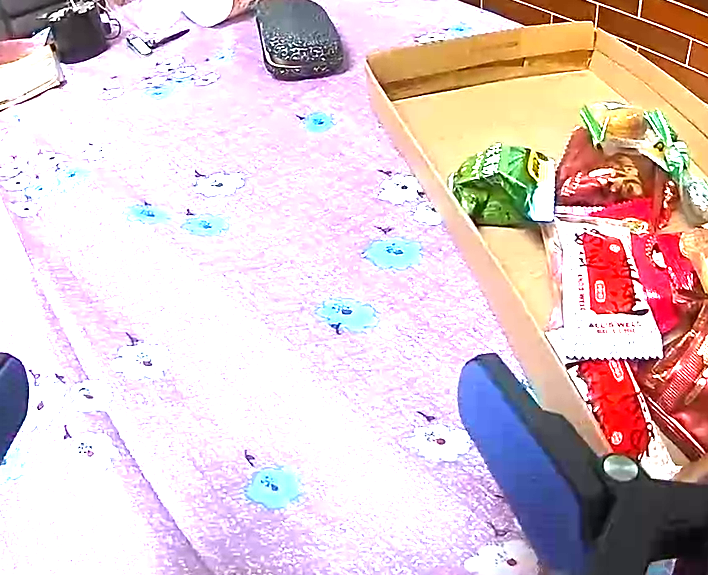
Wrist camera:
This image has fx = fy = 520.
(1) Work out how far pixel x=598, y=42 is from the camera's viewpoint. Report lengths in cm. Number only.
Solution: 35.0
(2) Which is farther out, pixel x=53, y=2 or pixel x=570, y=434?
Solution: pixel x=53, y=2
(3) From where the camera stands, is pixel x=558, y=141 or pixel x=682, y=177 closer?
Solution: pixel x=682, y=177
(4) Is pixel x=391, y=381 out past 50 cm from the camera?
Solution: no
